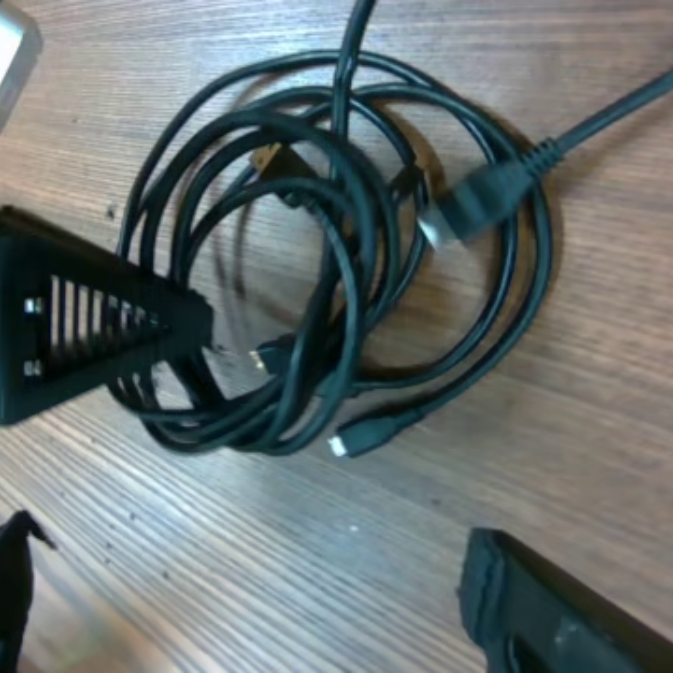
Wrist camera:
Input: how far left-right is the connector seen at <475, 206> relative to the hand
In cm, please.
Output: right: 7.7
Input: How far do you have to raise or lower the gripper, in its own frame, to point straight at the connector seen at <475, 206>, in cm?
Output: up: 2.4
